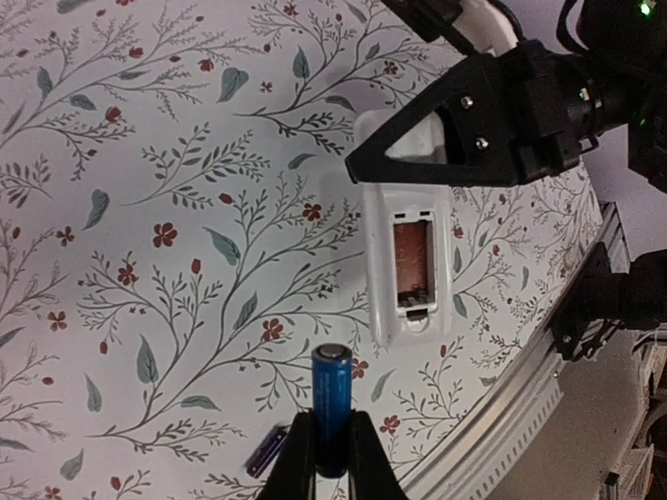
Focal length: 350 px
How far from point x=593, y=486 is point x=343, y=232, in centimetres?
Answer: 70.4 cm.
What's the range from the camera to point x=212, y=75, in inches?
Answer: 9.2 in.
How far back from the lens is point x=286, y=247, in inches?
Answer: 9.7 in.
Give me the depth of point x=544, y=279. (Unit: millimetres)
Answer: 370 mm.
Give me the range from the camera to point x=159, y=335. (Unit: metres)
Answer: 0.206 m.
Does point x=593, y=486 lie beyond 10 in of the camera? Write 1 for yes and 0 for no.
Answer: 1
